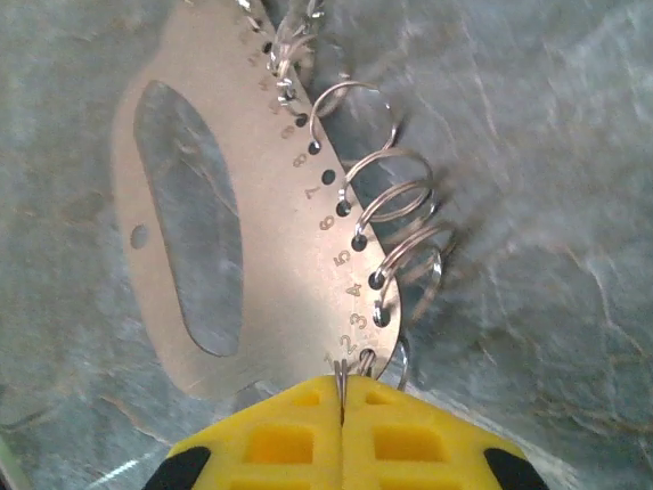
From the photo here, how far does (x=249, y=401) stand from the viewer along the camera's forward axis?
16.0 cm

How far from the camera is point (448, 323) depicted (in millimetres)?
110

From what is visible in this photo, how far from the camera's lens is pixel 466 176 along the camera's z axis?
0.104 metres

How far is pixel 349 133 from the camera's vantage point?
0.125 metres

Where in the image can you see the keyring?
(361, 223)

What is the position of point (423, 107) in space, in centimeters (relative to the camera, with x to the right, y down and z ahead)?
(2.4, -3.5, 11.0)

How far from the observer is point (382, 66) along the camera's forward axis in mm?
117

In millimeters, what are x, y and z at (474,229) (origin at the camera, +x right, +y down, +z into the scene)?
(35, -4, 104)

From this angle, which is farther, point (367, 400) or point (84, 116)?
point (84, 116)

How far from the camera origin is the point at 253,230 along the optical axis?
5.87 inches

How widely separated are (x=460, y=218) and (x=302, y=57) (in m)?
0.069

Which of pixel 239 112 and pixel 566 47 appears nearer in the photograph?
pixel 566 47

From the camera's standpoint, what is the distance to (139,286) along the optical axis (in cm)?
20.4

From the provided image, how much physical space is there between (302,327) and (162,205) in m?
0.090

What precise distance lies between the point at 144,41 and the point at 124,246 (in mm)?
91

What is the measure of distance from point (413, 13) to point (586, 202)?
63 millimetres

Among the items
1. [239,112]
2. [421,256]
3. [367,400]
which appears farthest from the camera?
[239,112]

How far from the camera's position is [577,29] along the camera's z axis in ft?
0.284
